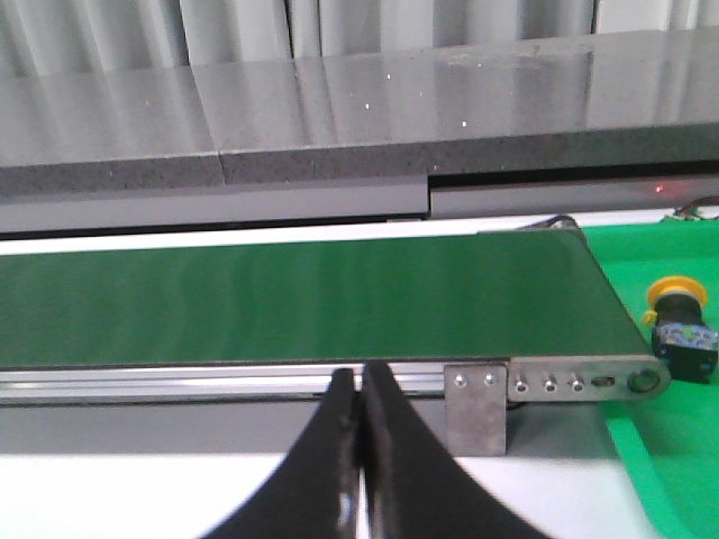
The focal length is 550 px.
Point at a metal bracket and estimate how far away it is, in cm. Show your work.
Position in the image: (475, 405)
Edges: (446, 409), (506, 409)
Size in pixels = 506 - 446 = 60 px
Real size: about 3.1 cm
Depth = focal length * real size / size in pixels = 550 * 3.1 / 60 = 28.4 cm
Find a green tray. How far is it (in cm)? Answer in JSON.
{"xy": [662, 438], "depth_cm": 30.3}
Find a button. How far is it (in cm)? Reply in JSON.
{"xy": [681, 321], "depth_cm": 34.7}
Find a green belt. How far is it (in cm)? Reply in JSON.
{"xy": [292, 298], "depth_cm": 35.8}
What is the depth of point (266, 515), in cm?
6.6
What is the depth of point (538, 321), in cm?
30.8
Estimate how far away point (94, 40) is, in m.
1.062
